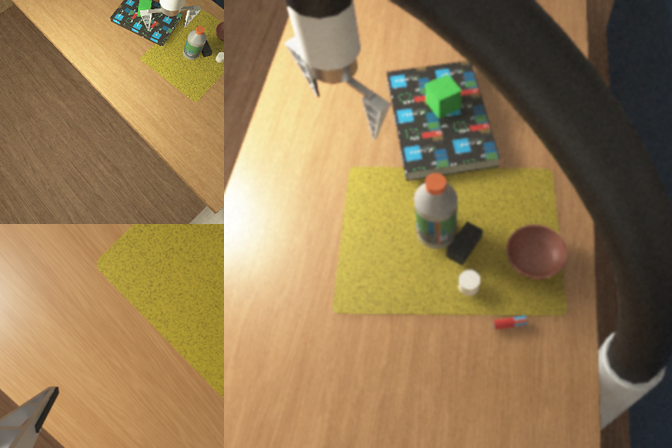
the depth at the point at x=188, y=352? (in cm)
~39.5 cm
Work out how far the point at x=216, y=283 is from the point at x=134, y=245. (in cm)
~10.1 cm
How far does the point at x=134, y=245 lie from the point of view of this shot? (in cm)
~35.5 cm
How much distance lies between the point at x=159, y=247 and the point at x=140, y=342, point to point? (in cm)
~11.7 cm
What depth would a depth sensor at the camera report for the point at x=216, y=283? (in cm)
~35.8 cm
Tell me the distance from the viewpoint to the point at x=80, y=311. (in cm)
~39.5 cm
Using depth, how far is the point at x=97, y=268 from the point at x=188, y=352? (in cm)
~14.9 cm
